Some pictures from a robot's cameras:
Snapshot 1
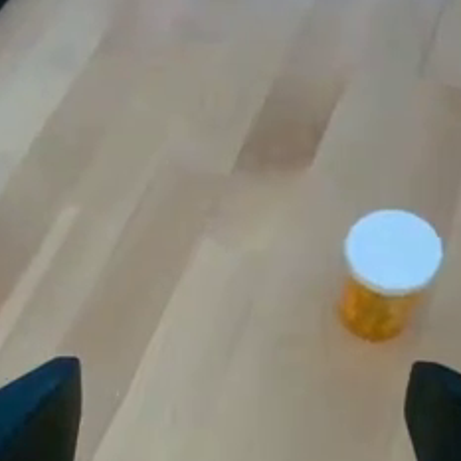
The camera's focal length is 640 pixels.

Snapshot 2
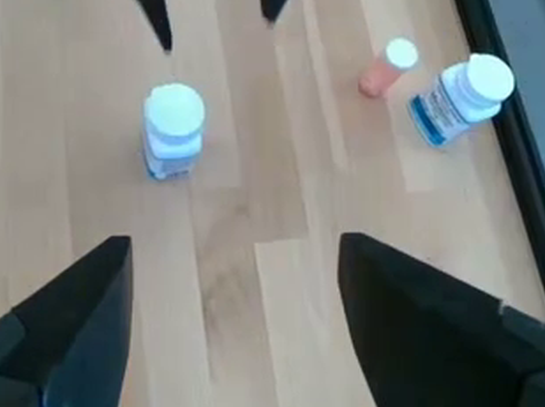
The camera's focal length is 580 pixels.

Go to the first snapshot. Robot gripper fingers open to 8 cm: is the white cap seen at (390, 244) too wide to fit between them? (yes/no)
no
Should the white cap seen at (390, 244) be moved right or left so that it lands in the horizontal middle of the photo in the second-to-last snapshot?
left
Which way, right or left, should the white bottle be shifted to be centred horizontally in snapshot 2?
left
